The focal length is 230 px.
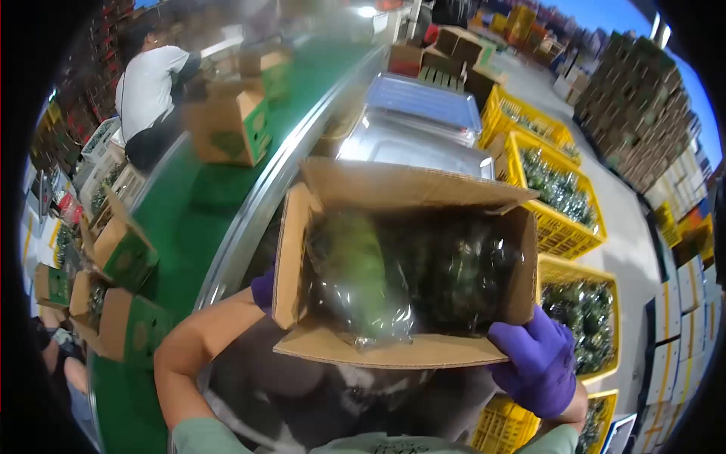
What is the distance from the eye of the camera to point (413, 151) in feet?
1.621

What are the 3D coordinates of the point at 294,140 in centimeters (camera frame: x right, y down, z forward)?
(-21.2, -23.4, 53.6)

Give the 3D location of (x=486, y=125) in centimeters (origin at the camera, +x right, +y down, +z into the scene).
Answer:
(59.9, -58.2, 108.1)

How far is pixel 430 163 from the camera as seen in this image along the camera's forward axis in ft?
1.568

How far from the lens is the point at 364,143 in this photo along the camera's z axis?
49.6 centimetres

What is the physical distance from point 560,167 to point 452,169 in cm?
92.7

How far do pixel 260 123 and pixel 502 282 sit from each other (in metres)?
0.540

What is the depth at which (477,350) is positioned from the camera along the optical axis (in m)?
0.156

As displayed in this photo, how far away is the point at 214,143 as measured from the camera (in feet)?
1.378

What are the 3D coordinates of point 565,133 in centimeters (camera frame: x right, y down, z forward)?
(129.6, -68.1, 110.2)

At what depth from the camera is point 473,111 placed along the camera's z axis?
59.5cm

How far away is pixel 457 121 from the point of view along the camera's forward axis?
557 millimetres

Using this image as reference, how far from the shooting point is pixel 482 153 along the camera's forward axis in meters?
0.535

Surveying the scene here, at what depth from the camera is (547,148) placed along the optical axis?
86.2 cm
